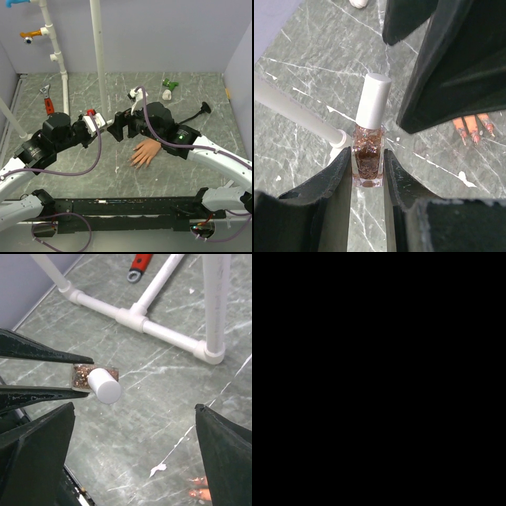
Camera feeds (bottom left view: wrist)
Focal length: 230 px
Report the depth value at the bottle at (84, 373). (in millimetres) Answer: 166 millimetres.
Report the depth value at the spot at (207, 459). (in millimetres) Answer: 117 millimetres.
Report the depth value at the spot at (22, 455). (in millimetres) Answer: 90 millimetres.
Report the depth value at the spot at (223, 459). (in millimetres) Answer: 93 millimetres.
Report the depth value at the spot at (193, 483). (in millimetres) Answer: 358 millimetres.
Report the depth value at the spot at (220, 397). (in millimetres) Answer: 384 millimetres.
